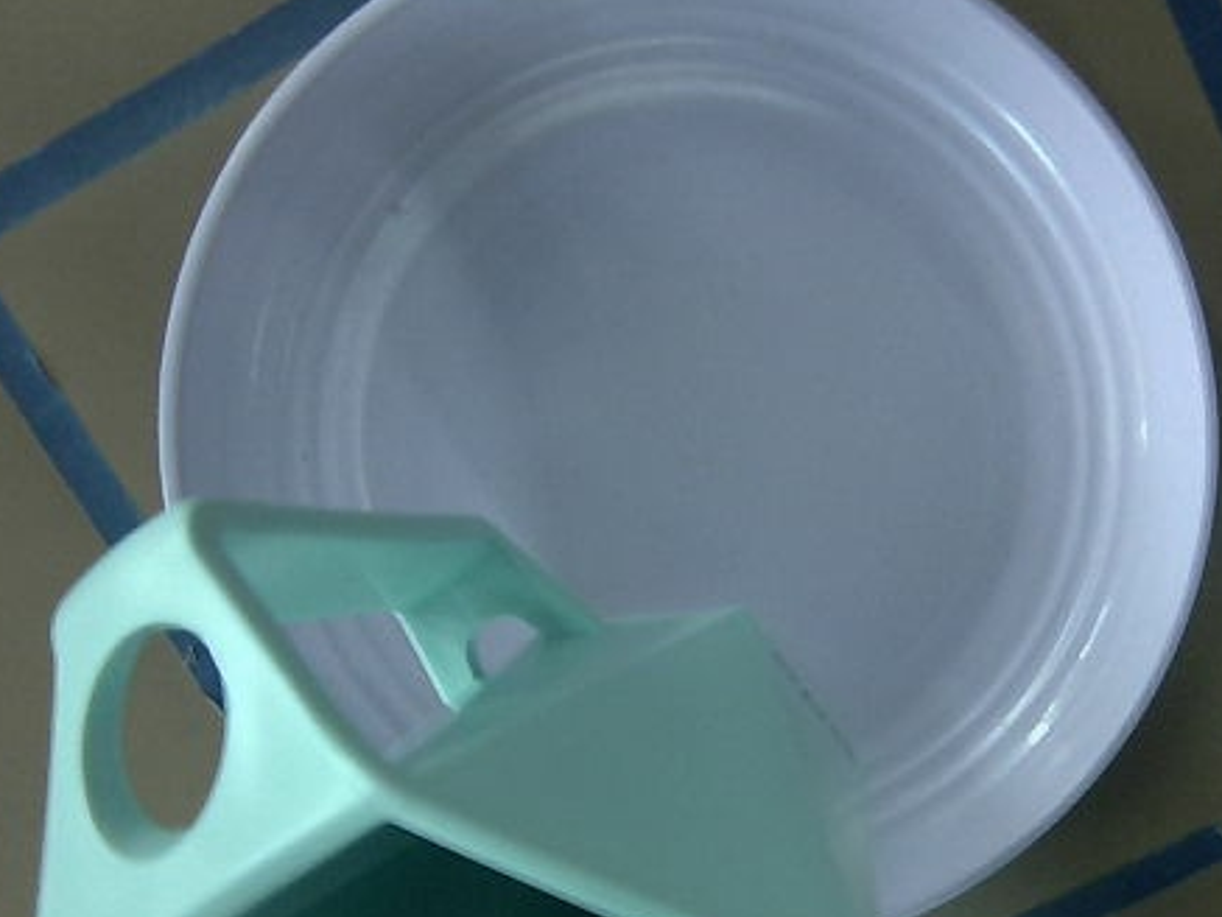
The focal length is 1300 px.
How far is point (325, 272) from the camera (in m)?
0.250
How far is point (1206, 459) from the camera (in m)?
0.244
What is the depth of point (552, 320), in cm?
26.0
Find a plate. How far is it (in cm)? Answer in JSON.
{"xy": [703, 258], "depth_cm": 25.7}
